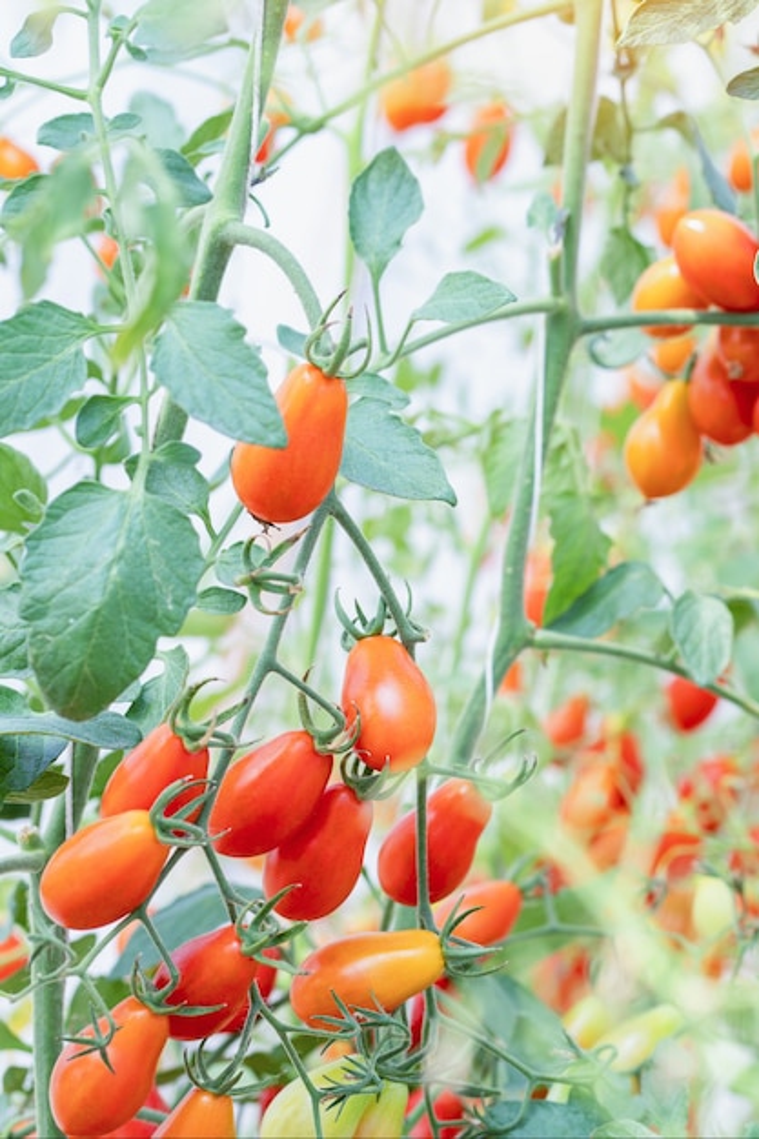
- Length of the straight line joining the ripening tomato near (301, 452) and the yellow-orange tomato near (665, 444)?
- 26.5 cm
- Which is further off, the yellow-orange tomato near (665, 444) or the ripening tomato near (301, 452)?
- the yellow-orange tomato
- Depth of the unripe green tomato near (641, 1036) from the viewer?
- 74.4 cm
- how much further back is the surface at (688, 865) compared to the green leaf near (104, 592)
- 41.4 cm
